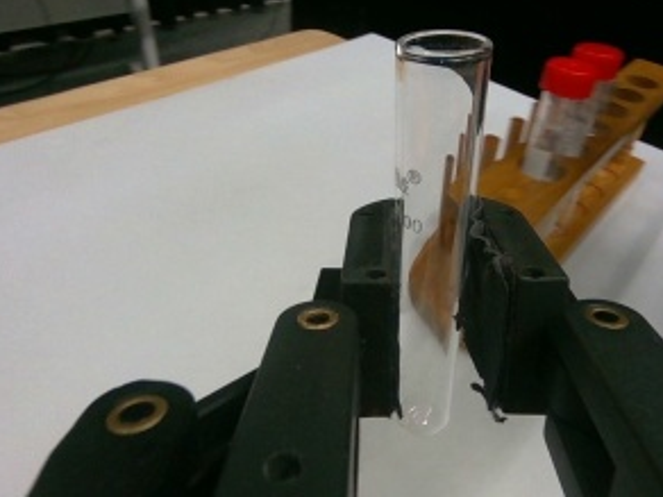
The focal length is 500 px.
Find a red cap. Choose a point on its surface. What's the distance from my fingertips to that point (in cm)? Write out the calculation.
Where the fingertips would meet: at (428, 258), depth ≈ 11.4 cm
Red cap: at (568, 78), depth ≈ 19.8 cm
Ahead = object depth - fingertip depth = 19.8 - 11.4 = 8.4 cm
Right of the fingertips ≈ 6.4 cm
Down from the fingertips ≈ -6.7 cm
Distance = sqrt(ahead^2 + right^2 + down^2) = sqrt(8.4^2 + 6.4^2 + (-6.7)^2) = 12.5 cm
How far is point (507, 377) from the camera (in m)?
0.081
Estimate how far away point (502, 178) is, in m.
0.217
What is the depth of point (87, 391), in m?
0.212
